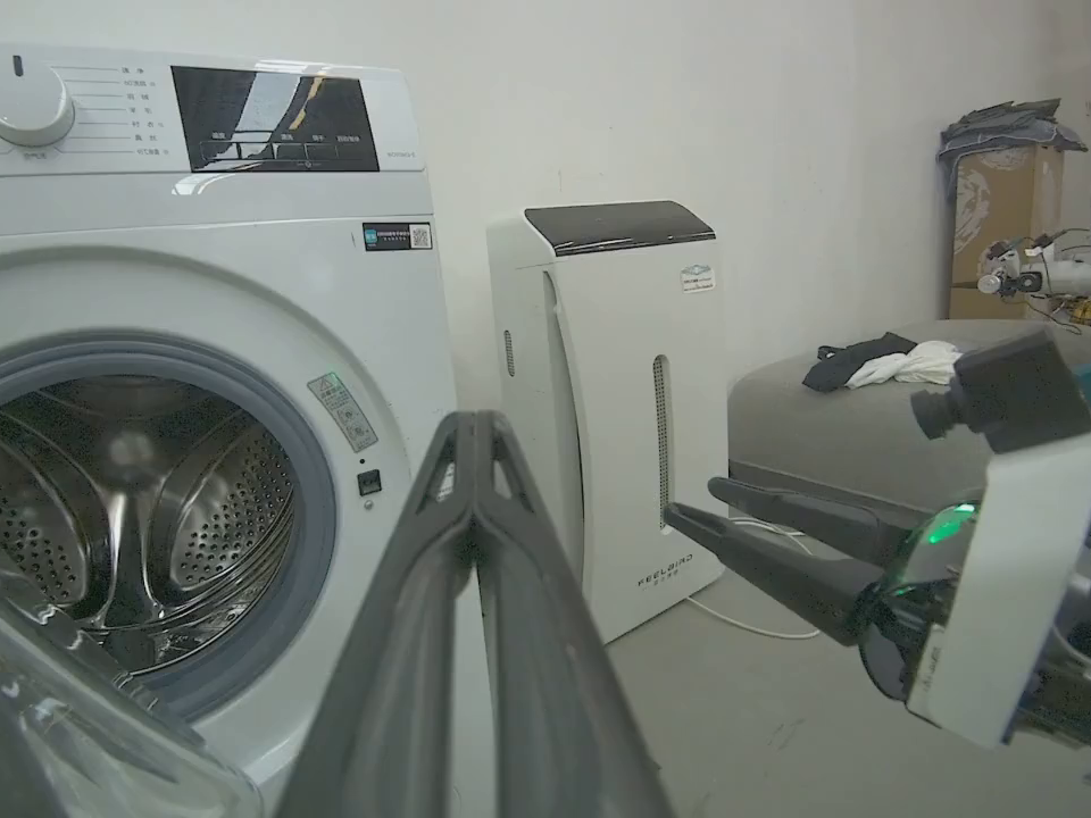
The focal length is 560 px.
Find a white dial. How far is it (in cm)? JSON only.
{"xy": [27, 109], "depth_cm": 35.2}
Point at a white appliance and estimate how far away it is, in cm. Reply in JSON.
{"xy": [604, 268], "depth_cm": 82.9}
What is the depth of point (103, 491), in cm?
73.9
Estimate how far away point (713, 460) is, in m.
1.01
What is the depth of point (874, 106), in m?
1.55
